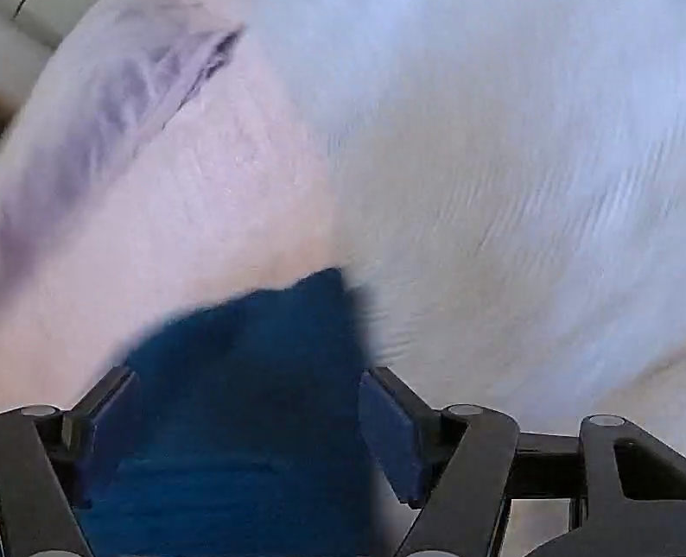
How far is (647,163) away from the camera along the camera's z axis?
0.243 meters

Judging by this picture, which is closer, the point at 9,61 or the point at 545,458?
the point at 545,458

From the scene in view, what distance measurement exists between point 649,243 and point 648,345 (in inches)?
1.62

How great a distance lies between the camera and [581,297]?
0.242 m

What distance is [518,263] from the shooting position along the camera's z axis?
0.894 ft

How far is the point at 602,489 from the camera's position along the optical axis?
0.073 metres

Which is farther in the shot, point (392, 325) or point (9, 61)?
point (9, 61)

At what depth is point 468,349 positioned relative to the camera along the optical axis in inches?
10.70

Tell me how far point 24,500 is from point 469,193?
0.277 metres

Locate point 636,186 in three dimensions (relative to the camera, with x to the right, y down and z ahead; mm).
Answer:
(122, -35, 242)

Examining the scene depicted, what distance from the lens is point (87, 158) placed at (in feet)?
2.373

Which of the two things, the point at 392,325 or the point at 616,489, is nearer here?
the point at 616,489

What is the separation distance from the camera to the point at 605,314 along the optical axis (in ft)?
0.758

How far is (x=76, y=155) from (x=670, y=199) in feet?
2.240

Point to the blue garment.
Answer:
[245,407]

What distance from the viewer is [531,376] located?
0.243 metres

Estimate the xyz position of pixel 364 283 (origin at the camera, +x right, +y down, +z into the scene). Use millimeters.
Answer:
(11, 3, 338)

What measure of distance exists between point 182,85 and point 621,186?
0.546 metres
